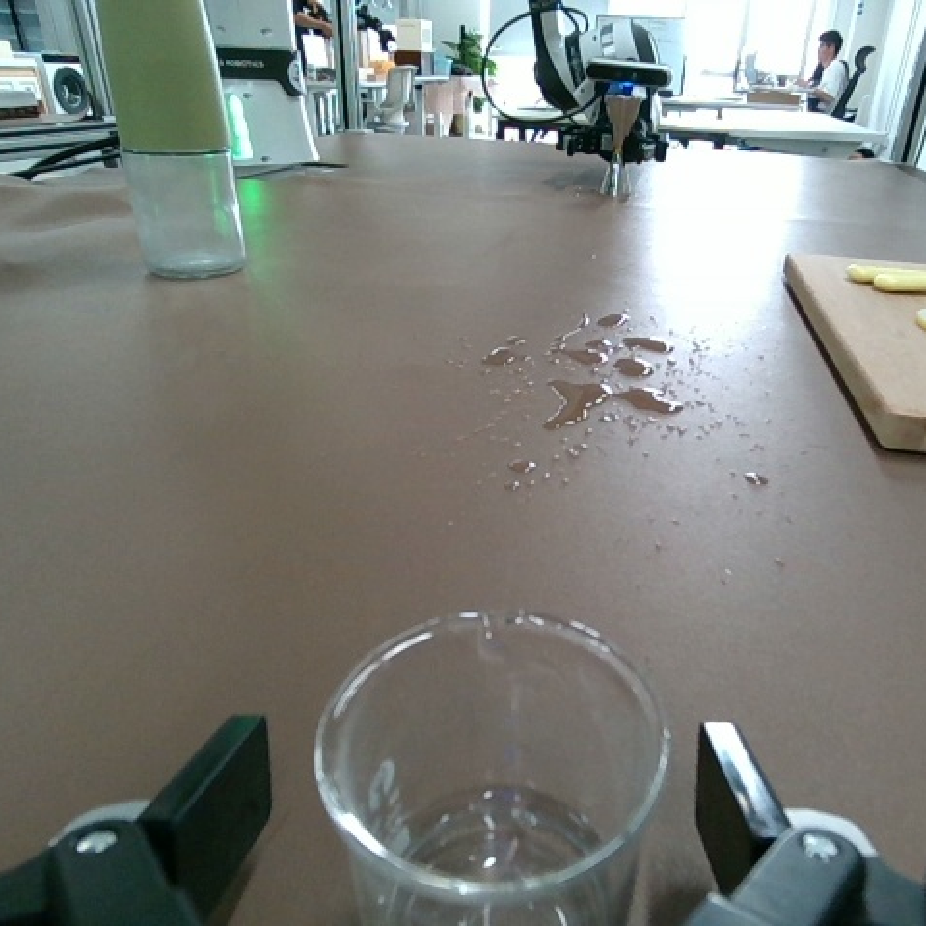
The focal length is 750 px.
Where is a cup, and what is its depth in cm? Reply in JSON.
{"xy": [492, 743], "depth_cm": 17.3}
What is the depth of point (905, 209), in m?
0.957
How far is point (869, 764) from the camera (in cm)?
17.4
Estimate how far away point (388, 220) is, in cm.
74.4
